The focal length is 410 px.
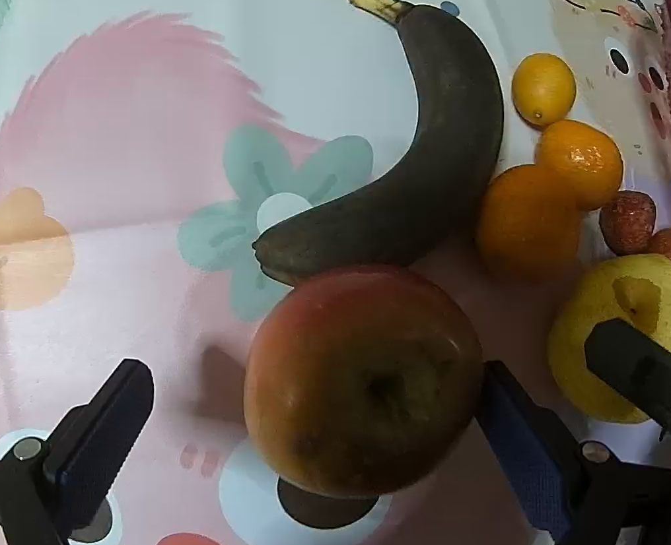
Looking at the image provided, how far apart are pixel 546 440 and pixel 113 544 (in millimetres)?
168

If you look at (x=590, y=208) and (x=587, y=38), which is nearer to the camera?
(x=590, y=208)

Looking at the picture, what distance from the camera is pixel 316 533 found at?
0.141 meters

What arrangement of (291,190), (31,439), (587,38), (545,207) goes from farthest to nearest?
(587,38)
(291,190)
(545,207)
(31,439)

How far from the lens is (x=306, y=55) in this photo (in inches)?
5.93

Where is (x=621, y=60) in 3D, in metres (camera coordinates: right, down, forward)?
(0.190, -0.133, 0.189)

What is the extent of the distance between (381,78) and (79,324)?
15.6cm

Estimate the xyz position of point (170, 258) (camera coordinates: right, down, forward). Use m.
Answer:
(-0.059, -0.005, 0.138)

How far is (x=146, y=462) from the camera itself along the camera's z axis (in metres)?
0.132

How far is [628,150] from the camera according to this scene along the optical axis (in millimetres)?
181

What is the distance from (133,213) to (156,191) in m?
0.012

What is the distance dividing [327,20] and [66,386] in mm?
187

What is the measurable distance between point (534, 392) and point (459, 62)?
14.1 cm

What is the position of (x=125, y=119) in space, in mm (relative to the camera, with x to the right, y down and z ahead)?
(-82, -60, 137)

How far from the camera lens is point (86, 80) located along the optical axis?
0.439 ft

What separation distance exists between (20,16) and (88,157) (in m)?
0.103

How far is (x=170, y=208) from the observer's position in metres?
0.139

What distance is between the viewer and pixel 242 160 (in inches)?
5.67

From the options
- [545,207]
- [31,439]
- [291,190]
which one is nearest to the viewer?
[31,439]

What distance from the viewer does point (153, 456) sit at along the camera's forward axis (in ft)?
0.434

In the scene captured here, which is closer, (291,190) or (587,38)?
(291,190)

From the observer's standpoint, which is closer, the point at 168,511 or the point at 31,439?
the point at 31,439

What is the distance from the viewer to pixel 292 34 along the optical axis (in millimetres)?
150
